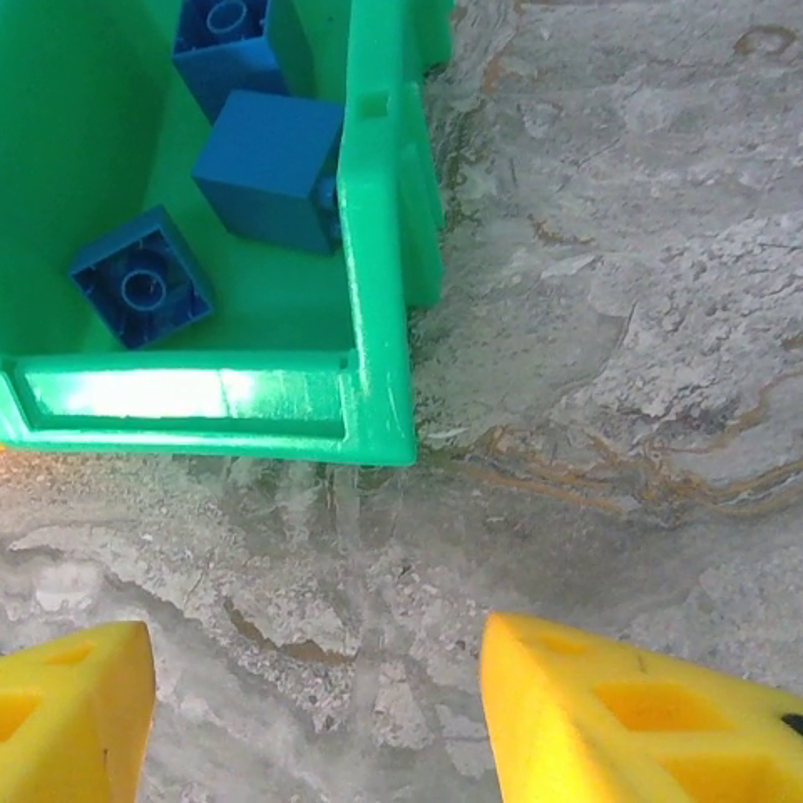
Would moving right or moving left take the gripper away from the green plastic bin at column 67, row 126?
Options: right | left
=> right
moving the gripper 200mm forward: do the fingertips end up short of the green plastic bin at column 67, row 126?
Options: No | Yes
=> No
